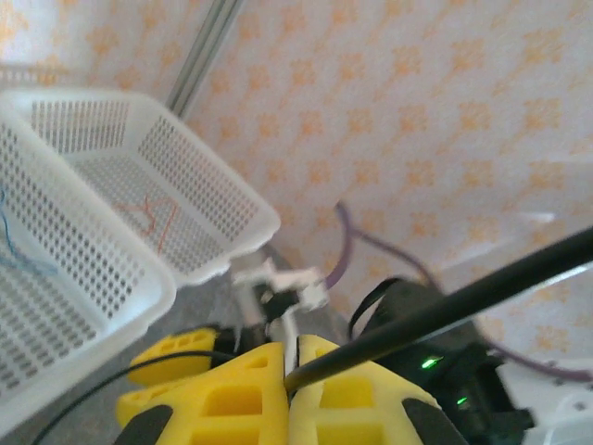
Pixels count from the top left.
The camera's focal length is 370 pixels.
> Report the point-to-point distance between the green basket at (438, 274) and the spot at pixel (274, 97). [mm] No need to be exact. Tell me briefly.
This photo doesn't show any green basket.
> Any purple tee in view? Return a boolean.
false
